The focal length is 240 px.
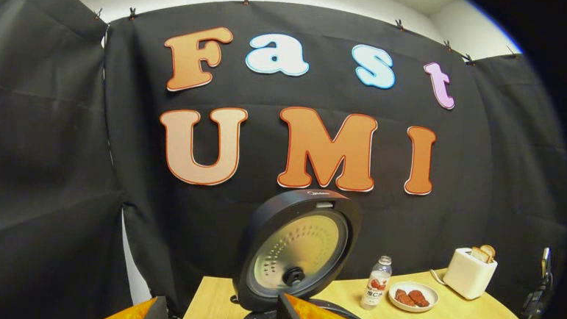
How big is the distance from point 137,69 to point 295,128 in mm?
737

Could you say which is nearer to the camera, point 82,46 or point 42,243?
point 42,243

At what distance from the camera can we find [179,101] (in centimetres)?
81.6

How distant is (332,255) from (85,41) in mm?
1221

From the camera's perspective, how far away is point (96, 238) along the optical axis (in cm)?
58.3

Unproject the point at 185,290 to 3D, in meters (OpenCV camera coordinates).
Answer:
(-0.442, 0.718, 0.893)

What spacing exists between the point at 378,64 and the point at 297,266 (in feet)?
3.076

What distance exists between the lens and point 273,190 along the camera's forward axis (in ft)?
2.716

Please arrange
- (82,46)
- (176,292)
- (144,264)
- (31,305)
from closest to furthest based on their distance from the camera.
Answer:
(31,305) < (82,46) < (144,264) < (176,292)

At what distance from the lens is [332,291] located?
708mm

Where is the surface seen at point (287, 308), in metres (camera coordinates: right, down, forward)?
(0.009, 0.099, 0.116)

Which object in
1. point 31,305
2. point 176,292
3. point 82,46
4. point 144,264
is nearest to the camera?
point 31,305

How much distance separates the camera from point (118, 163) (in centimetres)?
78.3

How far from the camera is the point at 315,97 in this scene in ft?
2.795

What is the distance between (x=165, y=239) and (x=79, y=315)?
55.7 centimetres

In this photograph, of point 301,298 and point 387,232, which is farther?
point 387,232

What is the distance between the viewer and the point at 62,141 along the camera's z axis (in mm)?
497

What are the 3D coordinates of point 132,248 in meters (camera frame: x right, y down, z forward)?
(-0.639, 0.424, 0.784)

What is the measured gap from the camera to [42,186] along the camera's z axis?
1.259 ft

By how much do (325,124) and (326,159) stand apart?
14.3cm

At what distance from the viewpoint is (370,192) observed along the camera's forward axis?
854mm

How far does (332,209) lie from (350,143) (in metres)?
0.544

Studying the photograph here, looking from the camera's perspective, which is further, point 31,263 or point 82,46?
point 82,46
